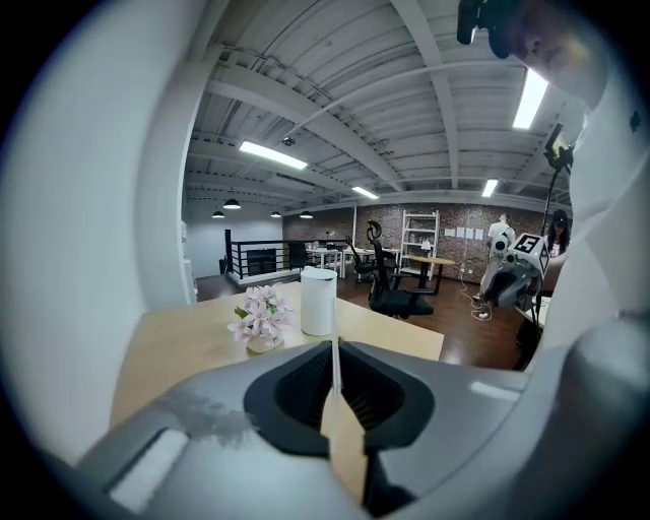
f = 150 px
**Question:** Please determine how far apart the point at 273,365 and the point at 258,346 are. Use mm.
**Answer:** 406

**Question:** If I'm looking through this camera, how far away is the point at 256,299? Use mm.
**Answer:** 385

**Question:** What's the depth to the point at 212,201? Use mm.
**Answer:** 4519

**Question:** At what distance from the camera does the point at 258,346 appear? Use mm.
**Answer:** 386

